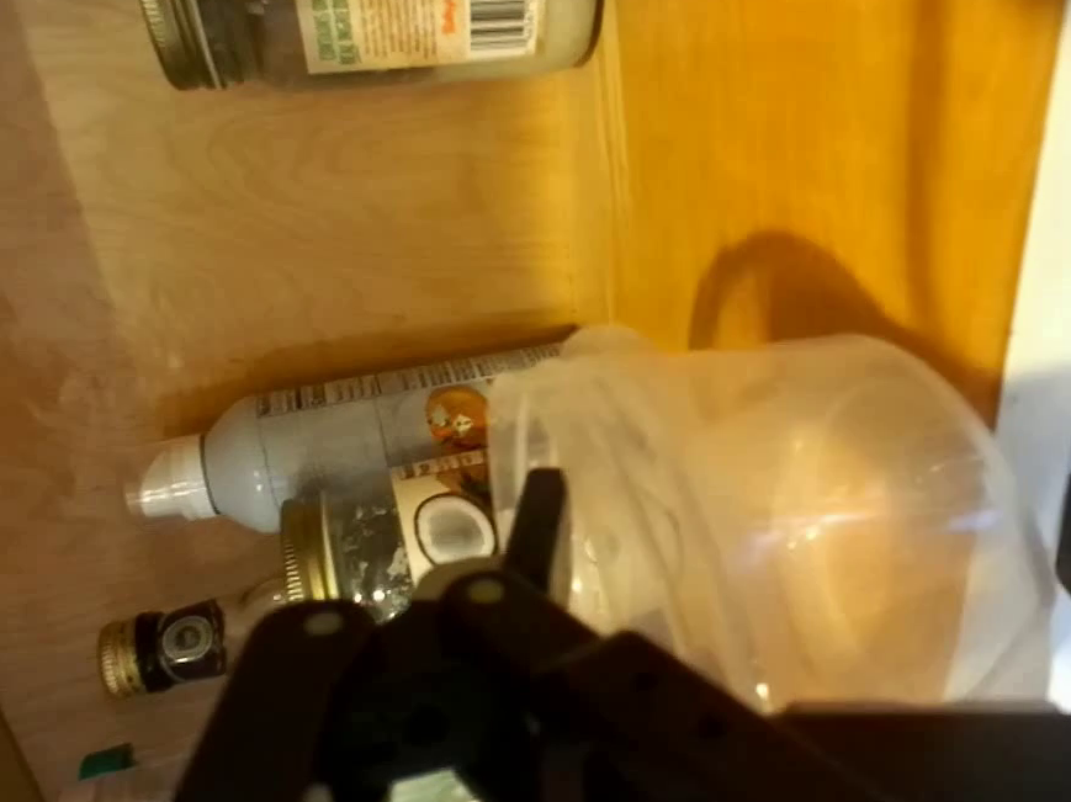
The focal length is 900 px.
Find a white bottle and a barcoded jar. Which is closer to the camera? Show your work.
White bottle: pixel (324, 434), depth ≈ 34.9 cm
Barcoded jar: pixel (385, 27), depth ≈ 27.9 cm
Comparison: 27.9 < 34.9
Closer: barcoded jar
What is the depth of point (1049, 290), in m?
0.151
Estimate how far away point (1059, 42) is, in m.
0.132
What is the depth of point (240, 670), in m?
0.099
